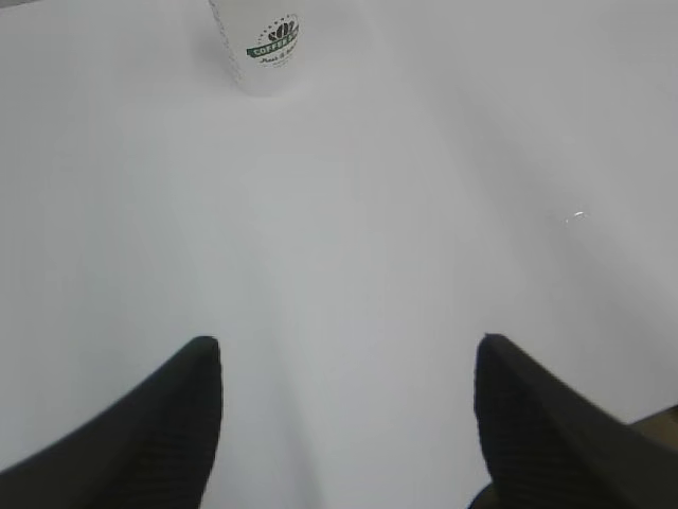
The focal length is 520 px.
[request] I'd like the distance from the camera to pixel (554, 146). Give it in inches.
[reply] Roughly 17.9 inches.
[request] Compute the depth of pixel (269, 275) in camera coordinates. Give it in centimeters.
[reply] 38.9 centimeters from the camera.
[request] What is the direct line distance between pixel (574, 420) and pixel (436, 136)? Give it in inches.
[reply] Around 15.8 inches.
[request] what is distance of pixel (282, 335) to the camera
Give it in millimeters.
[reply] It's about 364 millimeters away.
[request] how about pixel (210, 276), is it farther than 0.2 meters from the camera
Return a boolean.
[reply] True
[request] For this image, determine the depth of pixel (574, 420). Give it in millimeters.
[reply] 80 millimeters from the camera.
